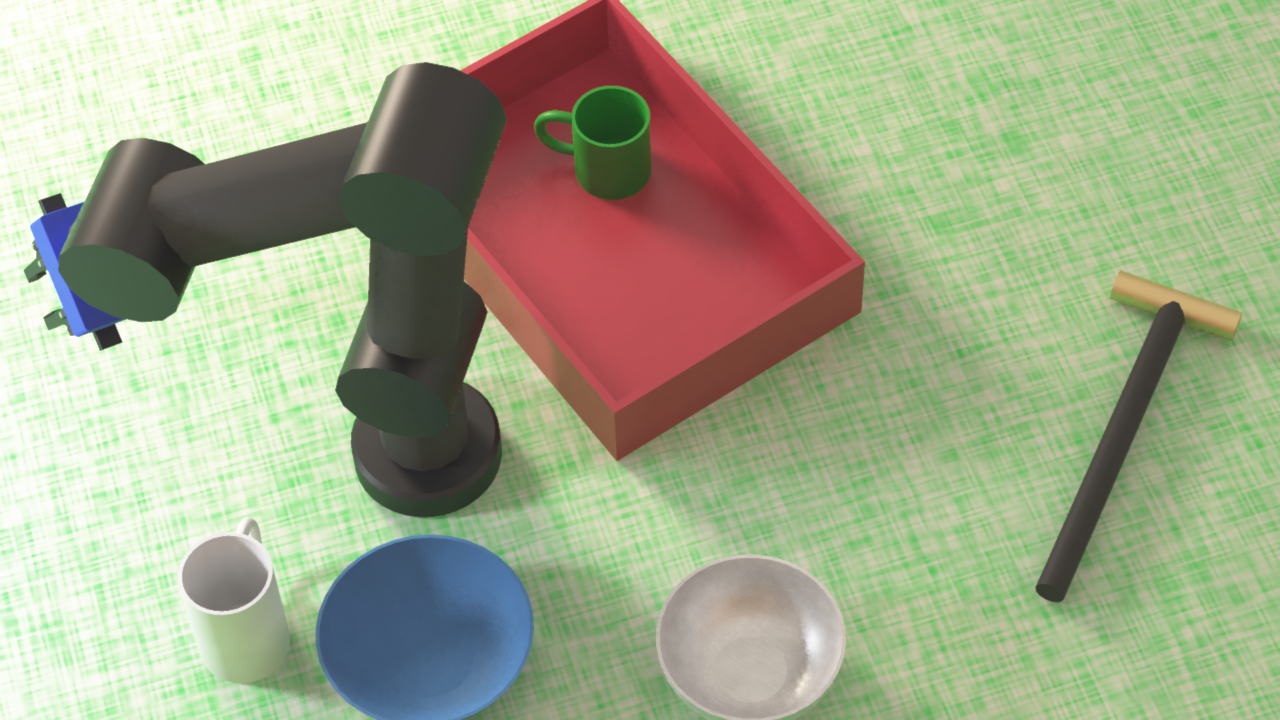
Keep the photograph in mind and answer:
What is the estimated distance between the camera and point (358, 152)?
206.3 cm

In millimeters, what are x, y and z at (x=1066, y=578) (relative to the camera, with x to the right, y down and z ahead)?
(345, 177, 2335)

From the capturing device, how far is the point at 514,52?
2597 mm

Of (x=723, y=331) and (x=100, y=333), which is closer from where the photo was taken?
(x=100, y=333)

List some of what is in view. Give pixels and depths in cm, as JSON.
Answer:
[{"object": "bowl", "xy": [424, 629], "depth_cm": 234.3}, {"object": "hammer", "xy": [1128, 413], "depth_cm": 241.9}]

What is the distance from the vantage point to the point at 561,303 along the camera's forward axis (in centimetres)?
252.2

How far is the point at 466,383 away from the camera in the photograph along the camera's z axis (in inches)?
96.17

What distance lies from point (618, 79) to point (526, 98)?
8.7cm

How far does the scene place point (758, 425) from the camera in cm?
245.0

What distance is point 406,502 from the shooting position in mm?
2385

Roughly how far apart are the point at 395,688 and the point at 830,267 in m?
0.532

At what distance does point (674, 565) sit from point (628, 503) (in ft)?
0.233

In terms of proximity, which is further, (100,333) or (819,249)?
(819,249)

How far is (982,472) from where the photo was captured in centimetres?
241.9

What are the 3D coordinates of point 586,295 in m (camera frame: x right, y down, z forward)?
(-0.047, -0.056, 2.526)

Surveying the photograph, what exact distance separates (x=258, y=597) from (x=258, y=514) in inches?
7.24

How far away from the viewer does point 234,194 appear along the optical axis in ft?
6.928

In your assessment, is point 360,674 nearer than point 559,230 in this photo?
Yes
